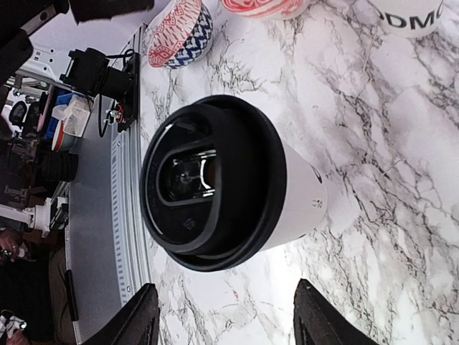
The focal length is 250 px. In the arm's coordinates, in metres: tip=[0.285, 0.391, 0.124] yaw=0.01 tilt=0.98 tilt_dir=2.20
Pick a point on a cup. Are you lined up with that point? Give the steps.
Cup: pixel (409, 18)
Going straight down, the gripper lands at: (318, 267)
Gap right in the image ≈ 0.118 m
Gap up in the image ≈ 0.166 m
Image right, in the arm's axes = (cos(yaw), sin(yaw)) = (cos(0.01), sin(0.01)) = (1.000, 0.010)
Image up, in the arm's axes = (-sin(yaw), cos(yaw)) = (-0.010, 1.000)
Move = gap right × image right + gap up × image up = 0.118 × (1.000, 0.010) + 0.166 × (-0.010, 1.000) = (0.116, 0.167) m
Target = tip + move = (0.285, 0.391) + (0.116, 0.167) = (0.401, 0.558) m
Distance to move = √(0.116² + 0.167²) = 0.203 m
Lined up (within 0.02 m)? 0.203 ≥ 0.02, so no
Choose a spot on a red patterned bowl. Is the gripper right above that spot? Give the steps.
Red patterned bowl: pixel (284, 10)
Going straight down, the gripper lands at: (318, 267)
Gap right in the image ≈ 0.018 m (as if seen from straight overhead; perspective puts the point's pixel left of the landing spot)
Gap up in the image ≈ 0.224 m
Image right, in the arm's axes = (cos(yaw), sin(yaw)) = (cos(0.01), sin(0.01)) = (1.000, 0.010)
Image up, in the arm's axes = (-sin(yaw), cos(yaw)) = (-0.010, 1.000)
Move = gap right × image right + gap up × image up = 0.018 × (1.000, 0.010) + 0.224 × (-0.010, 1.000) = (0.016, 0.224) m
Target = tip + move = (0.285, 0.391) + (0.016, 0.224) = (0.301, 0.615) m
Distance to move = √(0.016² + 0.224²) = 0.225 m
Lined up (within 0.02 m)? 0.225 ≥ 0.02, so no
